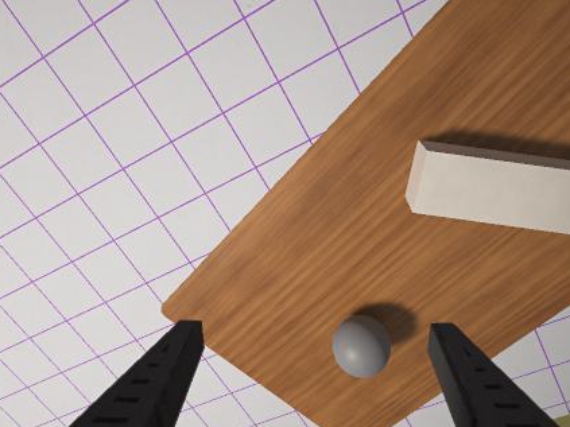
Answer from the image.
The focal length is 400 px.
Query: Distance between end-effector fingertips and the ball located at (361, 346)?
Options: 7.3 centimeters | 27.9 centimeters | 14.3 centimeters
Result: 27.9 centimeters
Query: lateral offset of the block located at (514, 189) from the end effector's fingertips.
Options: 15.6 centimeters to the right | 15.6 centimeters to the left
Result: 15.6 centimeters to the right
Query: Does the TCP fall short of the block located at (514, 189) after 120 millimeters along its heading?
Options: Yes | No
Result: Yes
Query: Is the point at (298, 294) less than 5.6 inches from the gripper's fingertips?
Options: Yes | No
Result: No
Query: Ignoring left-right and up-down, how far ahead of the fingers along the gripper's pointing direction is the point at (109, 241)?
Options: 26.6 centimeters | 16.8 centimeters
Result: 26.6 centimeters
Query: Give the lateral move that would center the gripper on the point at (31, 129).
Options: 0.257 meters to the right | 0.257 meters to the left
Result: 0.257 meters to the left
